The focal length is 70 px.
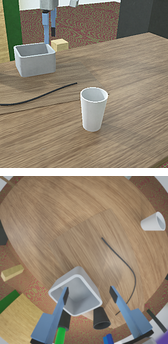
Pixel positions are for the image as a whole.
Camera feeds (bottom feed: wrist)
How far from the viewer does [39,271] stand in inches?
10.58

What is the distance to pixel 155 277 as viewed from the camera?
0.288 m

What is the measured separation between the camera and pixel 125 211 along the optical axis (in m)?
0.228

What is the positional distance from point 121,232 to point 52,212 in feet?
0.891

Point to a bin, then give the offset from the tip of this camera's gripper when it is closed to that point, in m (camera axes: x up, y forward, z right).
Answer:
(77,292), offset (-0.074, 0.150, -0.036)

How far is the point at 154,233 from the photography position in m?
0.243

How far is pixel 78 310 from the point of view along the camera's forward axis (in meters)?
0.236

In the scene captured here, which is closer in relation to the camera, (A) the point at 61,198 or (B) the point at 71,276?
(B) the point at 71,276

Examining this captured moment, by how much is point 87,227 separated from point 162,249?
17.64 inches

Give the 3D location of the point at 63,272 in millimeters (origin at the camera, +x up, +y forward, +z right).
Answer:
(-47, 270, -77)

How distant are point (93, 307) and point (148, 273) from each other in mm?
325

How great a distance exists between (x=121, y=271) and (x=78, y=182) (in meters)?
0.431

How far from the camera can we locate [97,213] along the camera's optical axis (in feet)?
0.759

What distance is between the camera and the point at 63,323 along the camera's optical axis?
336mm

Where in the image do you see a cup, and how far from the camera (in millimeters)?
(100, 318), 224 millimeters

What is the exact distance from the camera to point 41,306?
4.171 feet

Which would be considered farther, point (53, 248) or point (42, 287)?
point (42, 287)

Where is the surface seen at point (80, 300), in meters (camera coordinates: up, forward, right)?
(-0.173, 0.284, -0.013)

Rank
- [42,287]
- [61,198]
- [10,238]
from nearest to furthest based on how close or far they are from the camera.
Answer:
[61,198]
[10,238]
[42,287]
